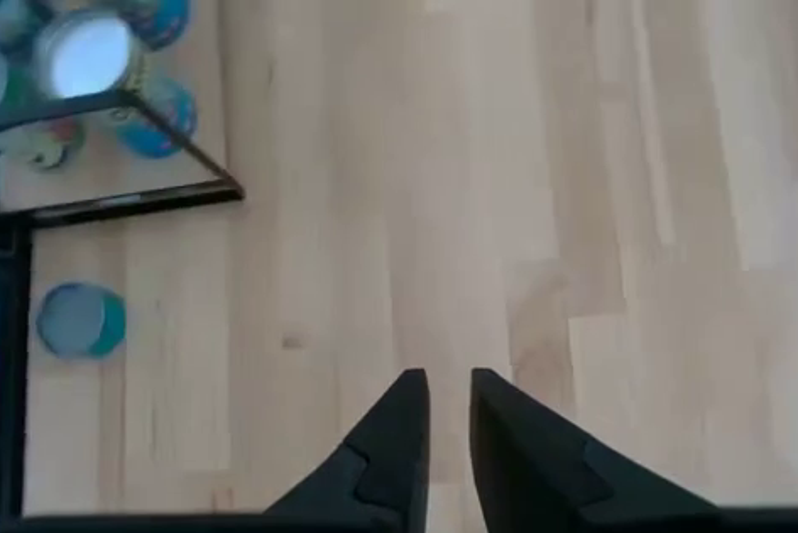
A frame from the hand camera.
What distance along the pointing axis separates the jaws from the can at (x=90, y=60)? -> Approximately 30.2cm.
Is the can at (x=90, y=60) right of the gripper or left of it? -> Left, as far as I can tell.
